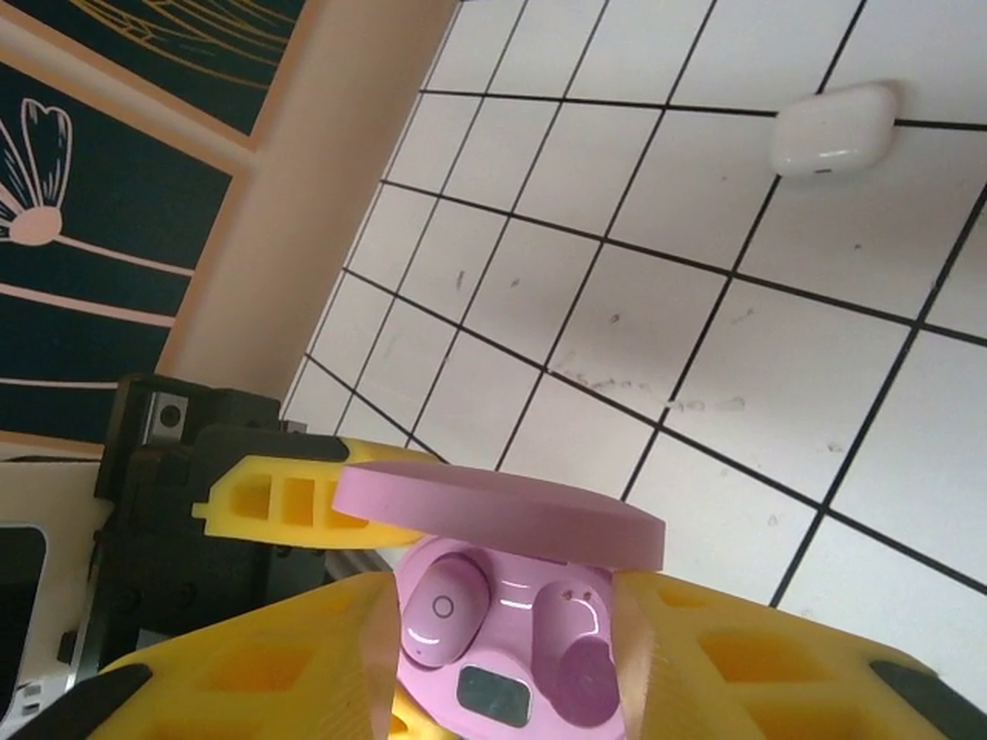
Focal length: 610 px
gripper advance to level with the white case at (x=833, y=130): 27.8 centimetres
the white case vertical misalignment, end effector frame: 4.6 centimetres up
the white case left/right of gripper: Right
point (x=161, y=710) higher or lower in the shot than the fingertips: Lower
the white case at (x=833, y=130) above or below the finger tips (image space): Above
